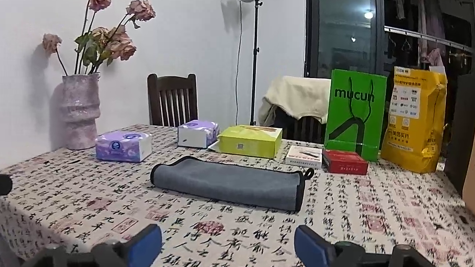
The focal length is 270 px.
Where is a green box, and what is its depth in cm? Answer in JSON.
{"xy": [356, 95], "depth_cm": 72.4}
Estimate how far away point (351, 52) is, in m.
2.007
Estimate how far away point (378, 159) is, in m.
0.788
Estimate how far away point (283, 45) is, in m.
2.045
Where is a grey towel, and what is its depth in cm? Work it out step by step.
Location: (239, 184)
Endpoints: (150, 174), (303, 190)
Size in pixels = √((303 - 150)² + (190 - 174)²) = 154 px
Physical size ≈ 28.9 cm
Depth = focal length × physical size / size in pixels = 270 × 28.9 / 154 = 50.7 cm
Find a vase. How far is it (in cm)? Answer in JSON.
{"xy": [80, 106], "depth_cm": 72.7}
